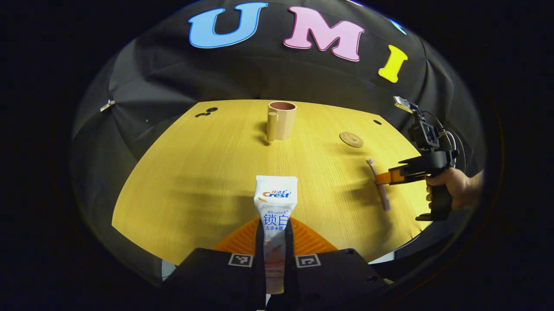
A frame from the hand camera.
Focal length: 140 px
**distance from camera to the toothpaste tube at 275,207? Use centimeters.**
12.8 cm

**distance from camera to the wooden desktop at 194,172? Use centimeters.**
27.7 cm

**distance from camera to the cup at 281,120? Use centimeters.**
33.9 cm

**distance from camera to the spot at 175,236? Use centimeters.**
16.3 cm

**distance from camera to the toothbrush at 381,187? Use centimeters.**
28.4 cm

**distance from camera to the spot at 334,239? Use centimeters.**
19.5 cm

